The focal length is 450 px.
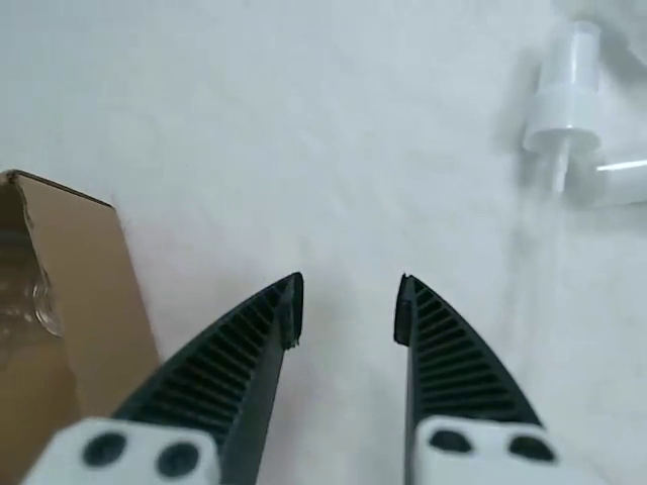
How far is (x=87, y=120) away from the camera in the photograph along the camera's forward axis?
0.218 metres

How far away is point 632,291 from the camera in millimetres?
160

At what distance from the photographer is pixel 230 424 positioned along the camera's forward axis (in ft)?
0.277

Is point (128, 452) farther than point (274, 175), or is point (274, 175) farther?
point (274, 175)

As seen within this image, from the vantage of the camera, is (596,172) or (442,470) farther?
(596,172)

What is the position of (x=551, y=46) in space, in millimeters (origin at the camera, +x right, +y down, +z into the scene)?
(85, -75, 176)

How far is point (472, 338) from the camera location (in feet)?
0.347

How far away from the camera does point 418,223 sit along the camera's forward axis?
0.179 m

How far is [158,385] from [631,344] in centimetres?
15.3

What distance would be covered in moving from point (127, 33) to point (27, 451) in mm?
198

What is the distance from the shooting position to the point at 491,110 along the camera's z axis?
0.181 m

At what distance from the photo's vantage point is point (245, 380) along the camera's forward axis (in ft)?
0.318

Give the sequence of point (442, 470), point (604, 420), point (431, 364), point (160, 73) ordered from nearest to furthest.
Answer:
1. point (442, 470)
2. point (431, 364)
3. point (604, 420)
4. point (160, 73)

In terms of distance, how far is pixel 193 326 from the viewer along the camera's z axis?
188mm

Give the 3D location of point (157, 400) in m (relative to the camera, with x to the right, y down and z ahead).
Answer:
(-0.033, 0.030, 0.087)

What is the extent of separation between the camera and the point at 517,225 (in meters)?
0.172

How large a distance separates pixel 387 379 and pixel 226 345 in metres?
0.083

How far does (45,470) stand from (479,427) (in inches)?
2.66

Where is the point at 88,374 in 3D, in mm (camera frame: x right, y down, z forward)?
(-77, 42, 145)

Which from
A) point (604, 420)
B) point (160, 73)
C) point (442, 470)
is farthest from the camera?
point (160, 73)

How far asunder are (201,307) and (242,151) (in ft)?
0.228

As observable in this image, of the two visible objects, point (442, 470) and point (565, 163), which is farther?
point (565, 163)

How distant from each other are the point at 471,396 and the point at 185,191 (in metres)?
0.154
